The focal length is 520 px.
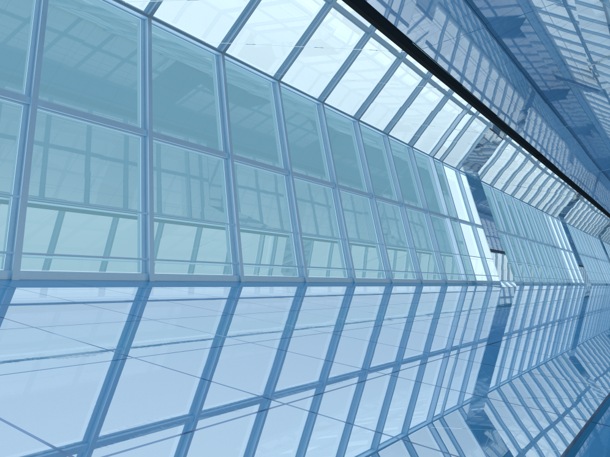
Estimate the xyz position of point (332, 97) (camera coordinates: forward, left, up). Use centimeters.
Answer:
(1272, -69, 318)

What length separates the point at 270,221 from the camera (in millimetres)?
44374

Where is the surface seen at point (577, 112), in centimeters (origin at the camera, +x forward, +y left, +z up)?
(1067, -570, 235)

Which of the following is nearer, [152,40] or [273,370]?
[273,370]

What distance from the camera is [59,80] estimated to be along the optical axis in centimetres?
5577

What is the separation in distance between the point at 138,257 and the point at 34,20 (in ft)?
154

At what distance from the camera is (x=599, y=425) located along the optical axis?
2.68m

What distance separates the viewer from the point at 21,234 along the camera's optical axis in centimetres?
654

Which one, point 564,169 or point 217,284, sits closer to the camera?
point 217,284

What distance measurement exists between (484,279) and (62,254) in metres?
15.9

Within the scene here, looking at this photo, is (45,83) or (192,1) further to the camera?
(45,83)

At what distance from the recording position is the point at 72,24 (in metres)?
55.1

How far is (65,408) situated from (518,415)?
6.32 feet

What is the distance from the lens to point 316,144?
43.1 meters

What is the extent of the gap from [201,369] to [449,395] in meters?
1.25

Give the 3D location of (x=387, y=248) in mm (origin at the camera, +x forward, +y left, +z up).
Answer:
(36966, -5584, -1234)

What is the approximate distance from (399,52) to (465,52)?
3.26 ft

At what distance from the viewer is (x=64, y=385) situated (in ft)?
8.05

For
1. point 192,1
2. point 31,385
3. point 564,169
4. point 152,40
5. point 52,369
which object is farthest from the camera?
point 152,40

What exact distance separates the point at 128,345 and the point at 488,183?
80.5 feet

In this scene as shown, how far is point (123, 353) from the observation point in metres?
3.17

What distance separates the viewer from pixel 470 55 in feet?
24.9

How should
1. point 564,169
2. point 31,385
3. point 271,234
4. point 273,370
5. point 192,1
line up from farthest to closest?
point 271,234 → point 564,169 → point 192,1 → point 273,370 → point 31,385
